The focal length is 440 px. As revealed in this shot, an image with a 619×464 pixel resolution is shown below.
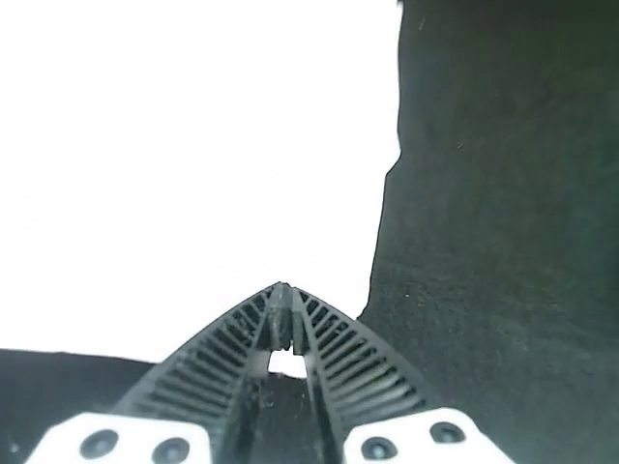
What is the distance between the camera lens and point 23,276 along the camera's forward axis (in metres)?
0.184

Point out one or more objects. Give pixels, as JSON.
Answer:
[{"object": "white shirt", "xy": [194, 154]}]

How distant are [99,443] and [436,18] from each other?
0.600 feet

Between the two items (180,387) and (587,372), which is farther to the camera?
(587,372)

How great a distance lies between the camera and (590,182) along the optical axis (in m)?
0.174

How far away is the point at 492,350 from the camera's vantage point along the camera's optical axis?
17.3 cm

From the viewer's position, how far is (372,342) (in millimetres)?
99

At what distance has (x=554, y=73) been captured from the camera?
6.93 inches

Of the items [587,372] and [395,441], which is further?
[587,372]

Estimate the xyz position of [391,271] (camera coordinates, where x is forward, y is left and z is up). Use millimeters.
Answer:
(177, -35, -19)

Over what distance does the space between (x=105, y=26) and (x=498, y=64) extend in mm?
162

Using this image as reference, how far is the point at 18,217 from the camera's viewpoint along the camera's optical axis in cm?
18.5

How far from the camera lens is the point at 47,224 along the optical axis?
18.5 centimetres

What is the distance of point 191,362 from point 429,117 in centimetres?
13.5

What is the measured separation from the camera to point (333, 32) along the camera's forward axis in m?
0.181

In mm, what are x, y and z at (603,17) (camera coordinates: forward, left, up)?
(176, -121, 84)

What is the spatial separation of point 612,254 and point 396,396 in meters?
0.135

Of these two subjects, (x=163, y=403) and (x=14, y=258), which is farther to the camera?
(x=14, y=258)
